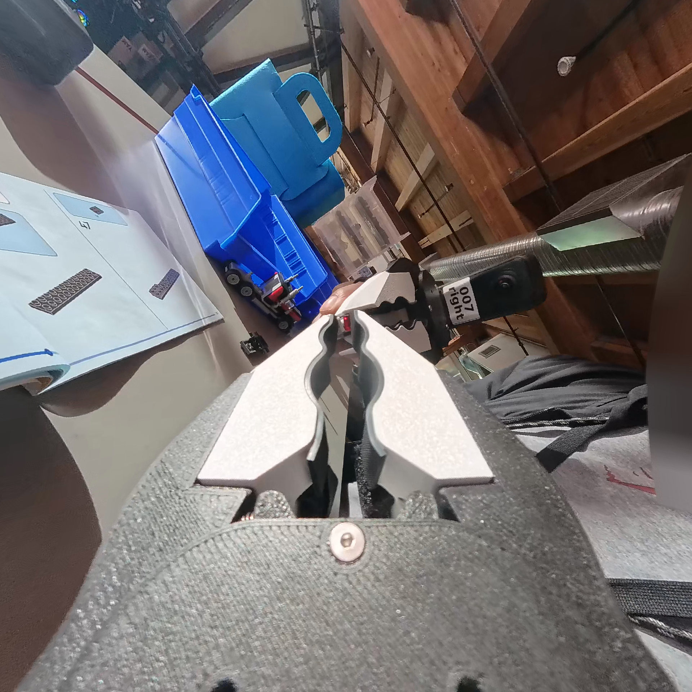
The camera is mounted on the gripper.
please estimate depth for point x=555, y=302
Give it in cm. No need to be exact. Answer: 389 cm, roughly.
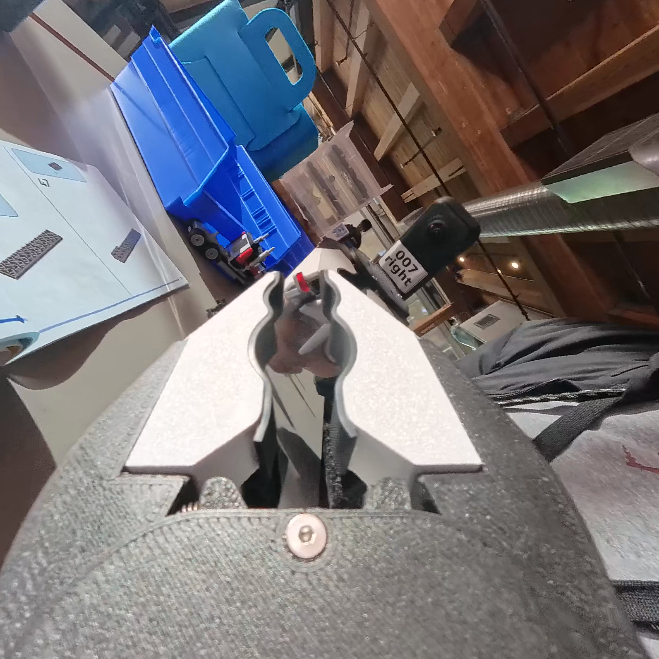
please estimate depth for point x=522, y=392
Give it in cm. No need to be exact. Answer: 32 cm, roughly.
